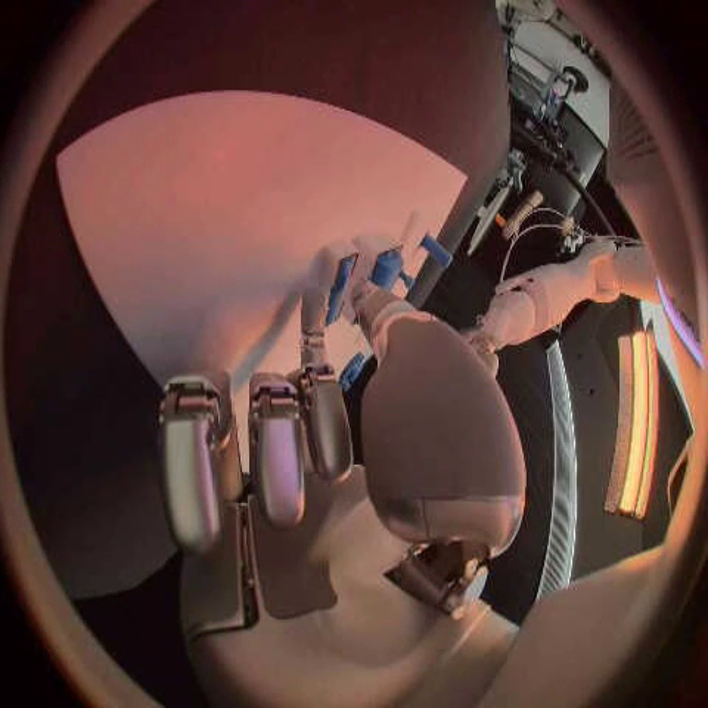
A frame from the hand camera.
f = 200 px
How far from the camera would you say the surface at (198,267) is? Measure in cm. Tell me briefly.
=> The surface at (198,267) is at a depth of 6.3 cm.
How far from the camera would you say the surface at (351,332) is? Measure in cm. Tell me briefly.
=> The surface at (351,332) is at a depth of 26.3 cm.
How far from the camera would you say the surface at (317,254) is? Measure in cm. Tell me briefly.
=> The surface at (317,254) is at a depth of 11.7 cm.
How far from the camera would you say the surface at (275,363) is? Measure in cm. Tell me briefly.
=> The surface at (275,363) is at a depth of 15.4 cm.
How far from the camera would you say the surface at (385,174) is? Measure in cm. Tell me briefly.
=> The surface at (385,174) is at a depth of 11.4 cm.
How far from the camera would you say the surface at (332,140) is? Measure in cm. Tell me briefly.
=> The surface at (332,140) is at a depth of 7.3 cm.
